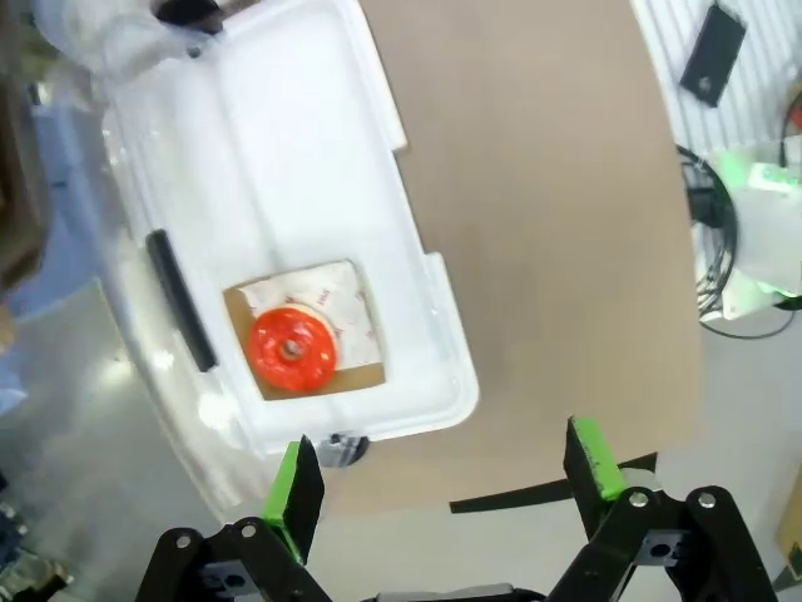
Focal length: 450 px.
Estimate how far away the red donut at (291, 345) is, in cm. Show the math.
Real size ≈ 8.6 cm
Edge pixels: (250, 340), (336, 356)
Size in pixels = √((336 - 250)² + (356 - 340)²) = 87 px
Depth = focal length · real size / size in pixels = 450 · 8.6 / 87 = 44.5 cm
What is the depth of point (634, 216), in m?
0.409
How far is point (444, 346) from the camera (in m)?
0.446
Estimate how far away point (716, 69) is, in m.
0.432
